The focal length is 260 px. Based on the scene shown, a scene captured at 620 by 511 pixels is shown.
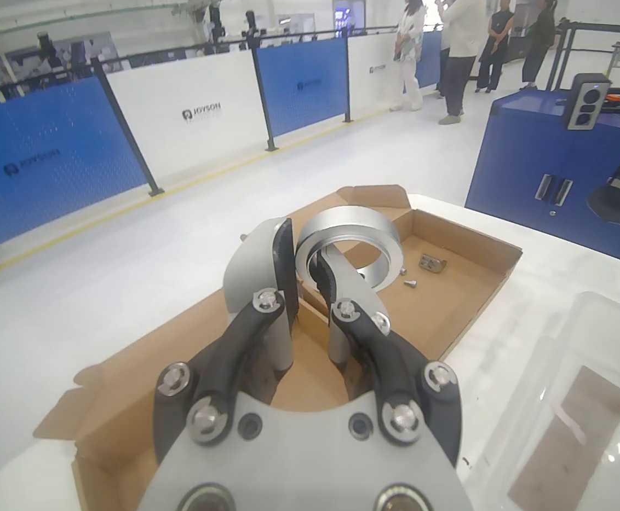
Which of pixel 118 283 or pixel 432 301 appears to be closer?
pixel 432 301

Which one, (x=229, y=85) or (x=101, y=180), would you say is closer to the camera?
(x=101, y=180)

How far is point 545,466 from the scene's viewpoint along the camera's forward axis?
0.265 metres

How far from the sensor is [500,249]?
17.98 inches

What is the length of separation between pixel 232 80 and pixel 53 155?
1.827m

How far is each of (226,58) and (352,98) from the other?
6.491 feet

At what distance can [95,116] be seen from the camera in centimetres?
209.6

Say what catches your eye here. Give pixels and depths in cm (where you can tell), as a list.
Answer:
- metal ring (378, 240)
- white panel (201, 113): 268.5 cm
- blue panel (28, 167): 195.2 cm

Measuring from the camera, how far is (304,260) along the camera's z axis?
0.133 m

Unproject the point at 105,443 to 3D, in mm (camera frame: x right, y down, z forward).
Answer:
(-237, 220, 291)

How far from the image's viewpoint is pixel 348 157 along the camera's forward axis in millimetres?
2892

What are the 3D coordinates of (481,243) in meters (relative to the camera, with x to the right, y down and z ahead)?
(0.318, -0.023, 0.479)

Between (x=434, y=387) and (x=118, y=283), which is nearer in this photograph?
(x=434, y=387)

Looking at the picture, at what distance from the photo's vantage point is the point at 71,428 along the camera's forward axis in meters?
0.290

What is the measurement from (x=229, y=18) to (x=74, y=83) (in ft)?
10.078

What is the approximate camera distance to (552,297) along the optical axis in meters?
0.431

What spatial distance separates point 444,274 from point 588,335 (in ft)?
0.734

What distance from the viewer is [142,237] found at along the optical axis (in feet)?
6.762
